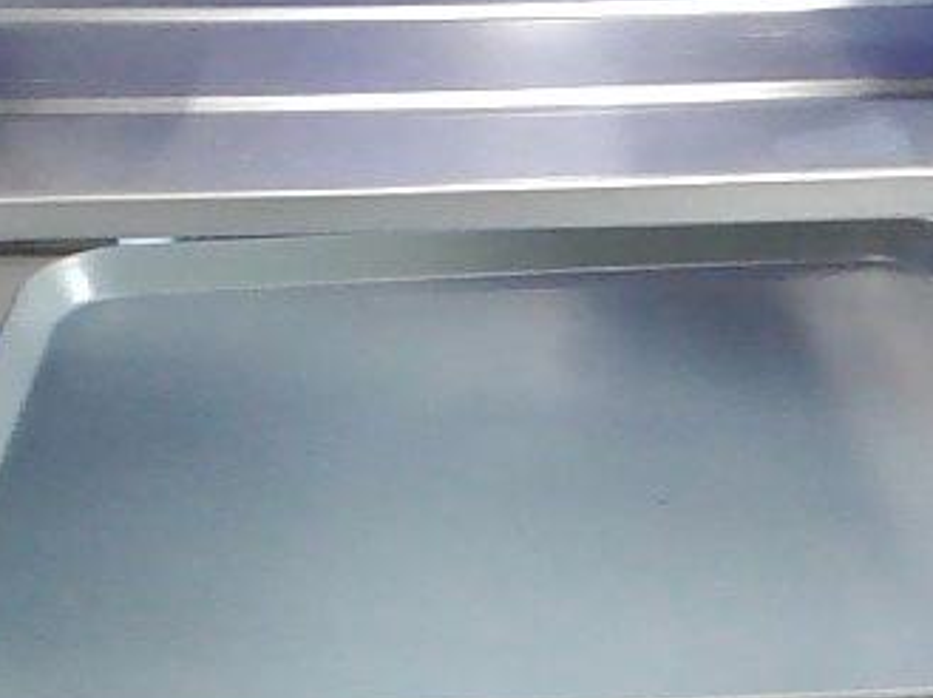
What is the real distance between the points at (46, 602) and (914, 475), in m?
0.250
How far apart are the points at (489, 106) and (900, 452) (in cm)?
21.3
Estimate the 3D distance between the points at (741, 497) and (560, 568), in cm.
6.3
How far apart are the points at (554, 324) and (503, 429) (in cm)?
7.0
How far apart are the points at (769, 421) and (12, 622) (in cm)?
23.2
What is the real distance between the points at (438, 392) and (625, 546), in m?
0.098
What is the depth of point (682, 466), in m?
0.417
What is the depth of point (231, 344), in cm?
49.0
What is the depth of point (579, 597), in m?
0.370
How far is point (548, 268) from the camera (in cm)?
52.7
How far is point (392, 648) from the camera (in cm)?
35.5
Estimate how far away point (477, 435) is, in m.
0.436
